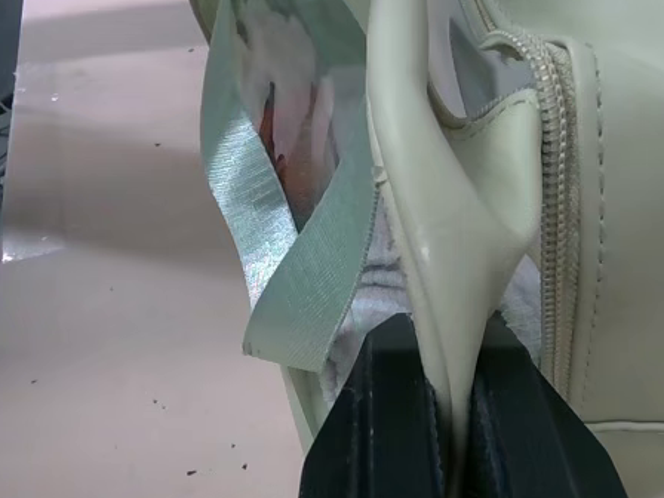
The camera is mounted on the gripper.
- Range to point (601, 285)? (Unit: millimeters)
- 86 mm
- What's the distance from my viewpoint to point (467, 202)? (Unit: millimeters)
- 76 mm
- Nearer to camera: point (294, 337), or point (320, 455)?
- point (320, 455)
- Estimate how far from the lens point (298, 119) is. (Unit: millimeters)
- 184 mm
